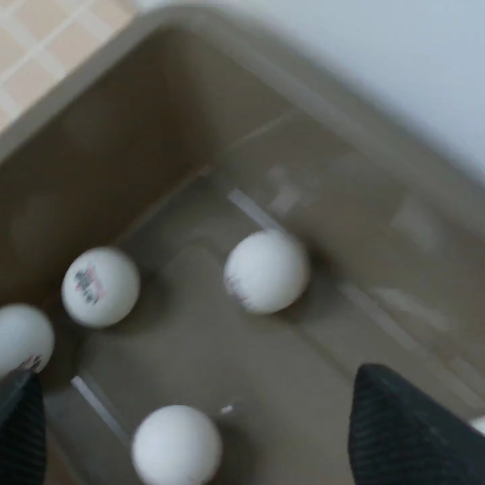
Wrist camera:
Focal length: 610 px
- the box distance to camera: 31.2 centimetres
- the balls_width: 4.5 centimetres
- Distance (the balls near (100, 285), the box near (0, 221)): 6.1 centimetres
